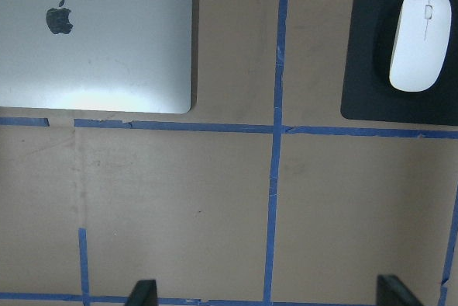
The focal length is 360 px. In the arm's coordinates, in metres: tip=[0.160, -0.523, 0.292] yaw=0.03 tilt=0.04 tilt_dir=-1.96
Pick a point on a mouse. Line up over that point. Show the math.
Mouse: pixel (421, 40)
Spot straight below the gripper: (252, 170)
Gap right in the image ≈ 0.188 m
Gap up in the image ≈ 0.150 m
Image right, in the arm's axes = (cos(yaw), sin(yaw)) = (cos(0.03), sin(0.03)) = (1.000, 0.030)
Image up, in the arm's axes = (-sin(yaw), cos(yaw)) = (-0.030, 1.000)
Move = gap right × image right + gap up × image up = 0.188 × (1.000, 0.030) + 0.150 × (-0.030, 1.000) = (0.183, 0.156) m
New position = tip + move = (0.160, -0.523) + (0.183, 0.156) = (0.343, -0.367) m
Distance to move = √(0.183² + 0.156²) = 0.240 m
Lined up to begin with (within 0.02 m)? 0.240 ≥ 0.02, so no
